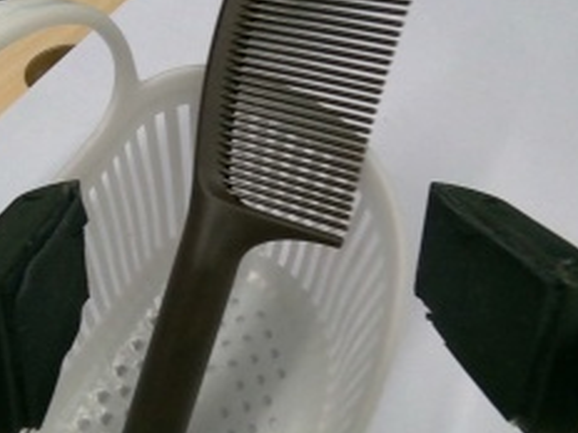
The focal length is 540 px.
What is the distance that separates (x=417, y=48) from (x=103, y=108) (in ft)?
0.61

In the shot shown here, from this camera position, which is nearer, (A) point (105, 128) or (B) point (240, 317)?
(A) point (105, 128)

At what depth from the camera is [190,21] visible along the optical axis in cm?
32.5

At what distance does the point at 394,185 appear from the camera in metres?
0.27

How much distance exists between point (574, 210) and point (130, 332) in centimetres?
21.0

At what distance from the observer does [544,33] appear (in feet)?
1.15

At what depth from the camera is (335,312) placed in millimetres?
221

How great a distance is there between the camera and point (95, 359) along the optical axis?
19.1 centimetres

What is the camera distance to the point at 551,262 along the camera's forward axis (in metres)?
0.08

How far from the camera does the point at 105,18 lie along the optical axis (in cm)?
12.1

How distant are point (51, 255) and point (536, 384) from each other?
7.5cm

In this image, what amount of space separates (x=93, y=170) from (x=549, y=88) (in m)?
0.27

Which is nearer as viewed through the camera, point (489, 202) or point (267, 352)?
point (489, 202)

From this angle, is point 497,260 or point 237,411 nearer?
point 497,260

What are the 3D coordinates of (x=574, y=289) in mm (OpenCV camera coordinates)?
(38, 10, 78)

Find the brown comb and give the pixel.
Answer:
(287, 145)

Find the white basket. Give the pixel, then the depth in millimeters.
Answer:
(312,396), 202 millimeters

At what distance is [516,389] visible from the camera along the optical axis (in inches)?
3.35

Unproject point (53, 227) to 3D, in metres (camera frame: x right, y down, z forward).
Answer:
(-0.039, 0.002, 0.085)
